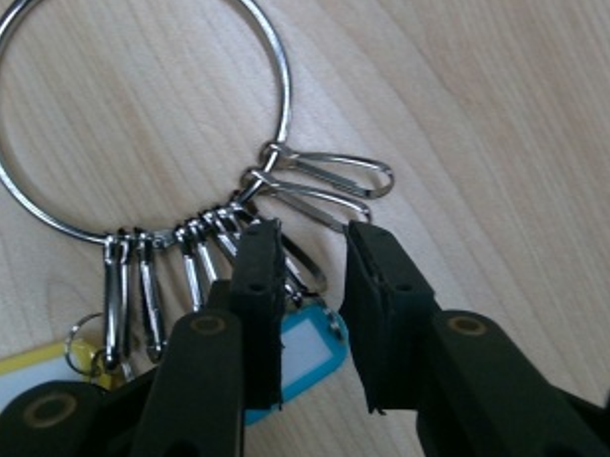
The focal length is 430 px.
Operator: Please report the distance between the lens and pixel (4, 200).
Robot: 0.116m.
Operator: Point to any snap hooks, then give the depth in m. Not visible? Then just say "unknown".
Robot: (294, 246), 0.128m
